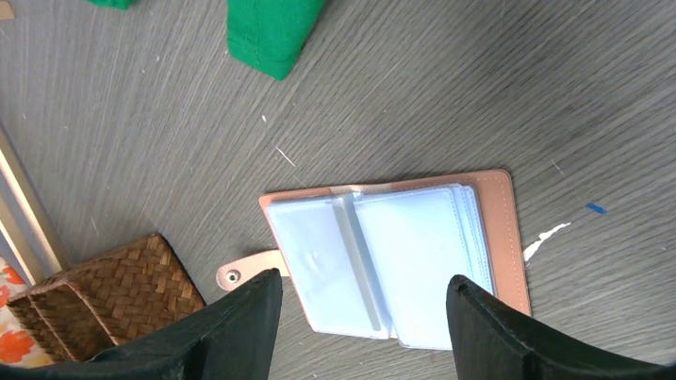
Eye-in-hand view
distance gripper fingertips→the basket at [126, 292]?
~0.268 metres
